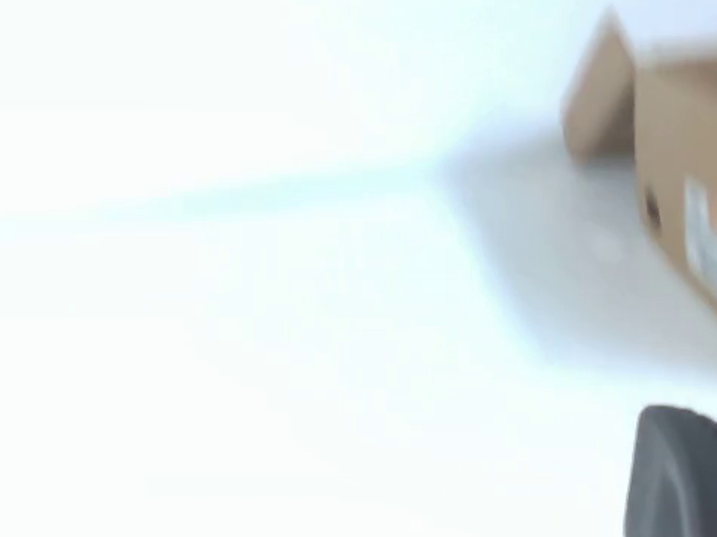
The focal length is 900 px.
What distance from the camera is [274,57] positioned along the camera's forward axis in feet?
2.032

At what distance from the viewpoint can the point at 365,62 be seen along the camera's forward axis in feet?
2.059

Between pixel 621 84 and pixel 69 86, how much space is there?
0.363 metres

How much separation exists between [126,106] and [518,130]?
0.279 m

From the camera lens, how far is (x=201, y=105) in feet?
2.061

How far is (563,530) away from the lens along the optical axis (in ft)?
1.132

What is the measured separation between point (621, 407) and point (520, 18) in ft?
1.065

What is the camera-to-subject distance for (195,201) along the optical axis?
655mm

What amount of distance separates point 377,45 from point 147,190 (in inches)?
7.60

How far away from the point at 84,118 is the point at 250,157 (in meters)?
0.115

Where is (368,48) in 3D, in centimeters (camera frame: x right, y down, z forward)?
(0.7, -15.1, 62.4)

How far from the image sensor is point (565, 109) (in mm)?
661

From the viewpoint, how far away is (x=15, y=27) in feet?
1.943

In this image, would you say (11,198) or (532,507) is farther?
(11,198)

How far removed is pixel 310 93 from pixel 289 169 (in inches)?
2.28

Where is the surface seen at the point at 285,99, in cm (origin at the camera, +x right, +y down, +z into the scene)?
(-5.1, -11.8, 63.3)

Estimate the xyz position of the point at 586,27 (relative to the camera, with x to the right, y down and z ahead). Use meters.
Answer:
(0.158, -0.168, 0.635)

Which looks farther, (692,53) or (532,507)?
(692,53)

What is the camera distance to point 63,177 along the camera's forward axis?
25.17 inches

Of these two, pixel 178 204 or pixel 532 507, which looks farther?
pixel 178 204

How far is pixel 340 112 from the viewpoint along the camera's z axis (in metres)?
0.642
